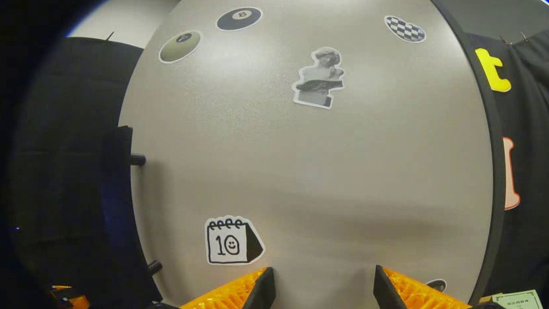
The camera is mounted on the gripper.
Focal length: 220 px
How far into the scene is point <428, 79>, counting from the camera?
A: 13.6 centimetres
B: 48.1 centimetres
C: 7.2 centimetres
D: 25.6 centimetres
A: 13.6 centimetres

From where this photo was taken, how far away is point <405, 179>?
A: 57.7 centimetres
B: 26.9 centimetres
C: 12.6 centimetres
D: 5.9 centimetres
C: 12.6 centimetres

Tell me the distance from the camera to point <314, 115>.
A: 27.4 centimetres
B: 53.0 centimetres
C: 14.2 centimetres
C: 14.2 centimetres

How much distance separates the camera from point <220, 232>?
A: 13.7 centimetres
B: 7.2 centimetres
C: 25.9 centimetres
D: 49.0 centimetres
A: 13.7 centimetres

depth from camera for point <447, 107>
A: 19.8 centimetres
B: 13.0 centimetres
B: 13.0 centimetres

Less than 7 centimetres from the camera: is that where point <488, 138> is?
A: Yes
B: No
B: No

What's the depth of point <166, 274> in this frame?
A: 101.9 centimetres
B: 52.2 centimetres
C: 13.7 centimetres
D: 26.8 centimetres
C: 13.7 centimetres

